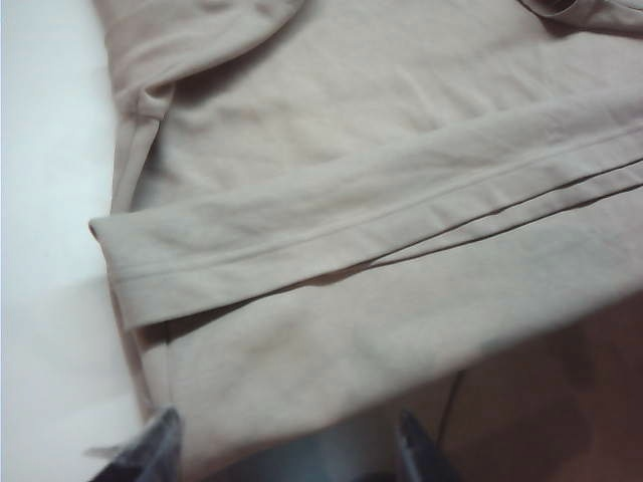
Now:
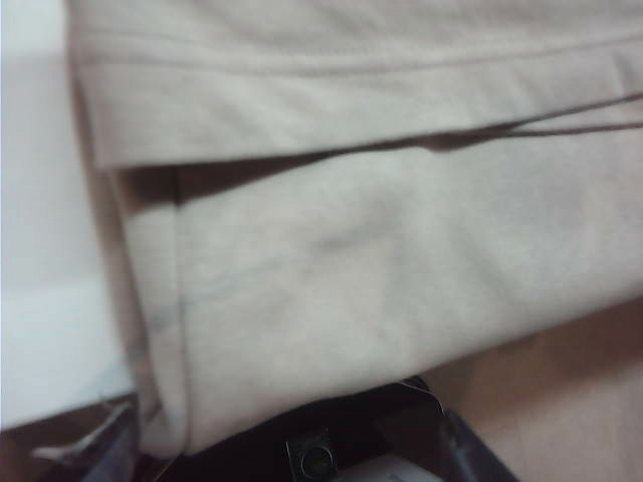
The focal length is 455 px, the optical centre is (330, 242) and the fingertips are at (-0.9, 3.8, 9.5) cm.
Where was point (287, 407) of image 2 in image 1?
[239, 449]
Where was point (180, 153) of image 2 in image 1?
[163, 315]
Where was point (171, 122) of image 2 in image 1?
[158, 301]
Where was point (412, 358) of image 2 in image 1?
[322, 414]
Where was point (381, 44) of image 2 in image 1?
[273, 236]
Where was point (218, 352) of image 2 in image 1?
[192, 416]
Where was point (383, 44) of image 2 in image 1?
[275, 236]
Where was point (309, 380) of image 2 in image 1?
[251, 431]
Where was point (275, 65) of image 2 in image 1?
[213, 261]
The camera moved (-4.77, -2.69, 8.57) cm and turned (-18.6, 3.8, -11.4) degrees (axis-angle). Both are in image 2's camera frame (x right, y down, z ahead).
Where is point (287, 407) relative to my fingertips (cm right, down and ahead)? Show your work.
In image 1: (239, 449)
Lens distortion: small
Corrected for the turn = (239, 449) rotated by (18.6, -3.8, 11.4) degrees = (193, 269)
Parallax in y = 269 - 407 = -138 px
Pixels from centre = 269 - 242 = 27 px
Depth = (focal length * move down - pixels from centre * move ahead) / parallax = (455 * (-2.69) - 27 * 8.57) / (-138) = (-1223.95 - 231.39) / (-138) = -1455.34 / (-138) = 10.5 cm
Right of the camera = (x - centre x) * depth / focal length = (287 - 330) * 10.5 / 455 = -1.0 cm
Down from the camera = (y - centre y) * depth / focal length = (407 - 242) * 10.5 / 455 = 3.8 cm
From the fingertips = (right, down, depth) - fingertips = (-1.0, 3.8, 10.5) - (-0.9, 3.8, 9.5) = (-0.1, 0.0, 1.0) cm
Between the fingers? maybe
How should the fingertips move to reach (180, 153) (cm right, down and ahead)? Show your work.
In image 1: (163, 315)
Lens distortion: small
Corrected for the turn = (163, 315) rotated by (18.6, -3.8, 11.4) degrees = (129, 128)
Parallax in x = 129 - 180 = -51 px
Pixels from centre = 129 - 330 = -201 px
Depth = (focal length * move right - pixels from centre * move ahead) / parallax = (455 * (-4.77) - (-201) * 8.57) / (-51) = (-2170.35 - (-1722.57)) / (-51) = -447.78 / (-51) = 8.8 cm
Right of the camera = (x - centre x) * depth / focal length = (180 - 330) * 8.8 / 455 = -2.9 cm
Down from the camera = (y - centre y) * depth / focal length = (153 - 242) * 8.8 / 455 = -1.7 cm
From the fingertips = (right, down, depth) - fingertips = (-2.9, -1.7, 8.8) - (-0.9, 3.8, 9.5) = (-2.0, -5.5, -0.7) cm
Between the fingers? no
